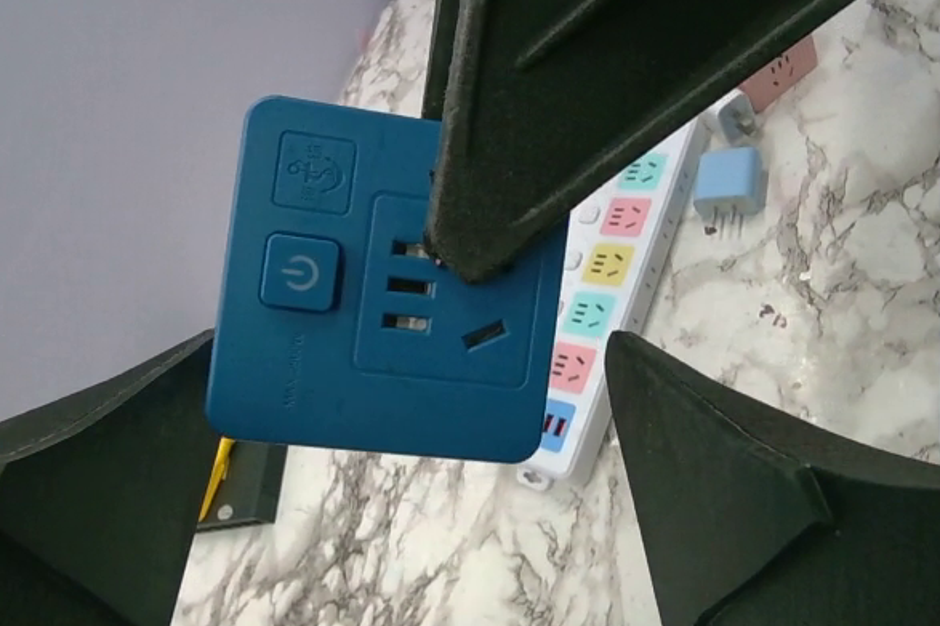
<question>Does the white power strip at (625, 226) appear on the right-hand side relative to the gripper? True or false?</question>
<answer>True</answer>
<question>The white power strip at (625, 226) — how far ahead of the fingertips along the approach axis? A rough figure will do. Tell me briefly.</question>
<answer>Approx. 25 cm.</answer>
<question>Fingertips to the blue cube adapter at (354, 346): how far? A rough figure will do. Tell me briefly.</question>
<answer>Roughly 4 cm.</answer>
